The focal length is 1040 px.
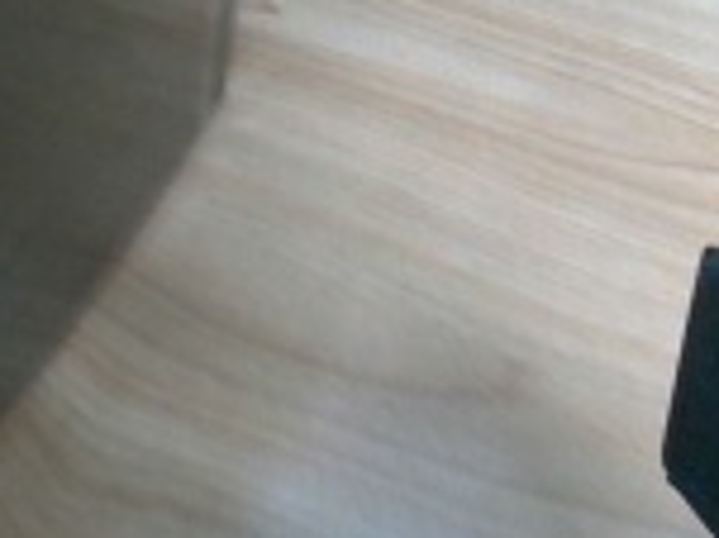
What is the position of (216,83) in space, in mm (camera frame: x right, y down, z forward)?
(-27, -34, 190)

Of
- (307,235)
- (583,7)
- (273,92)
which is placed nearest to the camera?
(307,235)

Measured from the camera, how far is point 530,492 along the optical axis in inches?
5.94

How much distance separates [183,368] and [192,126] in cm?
5.0

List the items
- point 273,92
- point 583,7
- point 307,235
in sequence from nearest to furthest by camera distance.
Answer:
1. point 307,235
2. point 273,92
3. point 583,7

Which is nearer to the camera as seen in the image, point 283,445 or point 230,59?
point 283,445

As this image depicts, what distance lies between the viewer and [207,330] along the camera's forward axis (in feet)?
0.53

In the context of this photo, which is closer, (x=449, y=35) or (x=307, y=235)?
(x=307, y=235)

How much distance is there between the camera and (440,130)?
0.19 meters

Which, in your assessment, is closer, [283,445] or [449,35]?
[283,445]

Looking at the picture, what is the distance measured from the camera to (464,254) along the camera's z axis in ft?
0.58

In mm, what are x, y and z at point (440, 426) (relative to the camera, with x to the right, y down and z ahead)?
(11, 23, 156)

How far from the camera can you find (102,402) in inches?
6.01

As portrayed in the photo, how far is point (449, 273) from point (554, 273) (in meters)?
0.02

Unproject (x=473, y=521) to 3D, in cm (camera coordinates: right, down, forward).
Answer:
(1.5, 3.5, 14.7)

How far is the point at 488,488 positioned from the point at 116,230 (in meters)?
0.07

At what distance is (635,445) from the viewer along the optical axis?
0.16 m

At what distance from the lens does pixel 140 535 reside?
0.14 metres

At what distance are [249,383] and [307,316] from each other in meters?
0.01

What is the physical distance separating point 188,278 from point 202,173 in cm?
2.3

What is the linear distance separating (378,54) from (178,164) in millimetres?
47

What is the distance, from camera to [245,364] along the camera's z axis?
0.16 metres

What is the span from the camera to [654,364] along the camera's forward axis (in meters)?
0.17
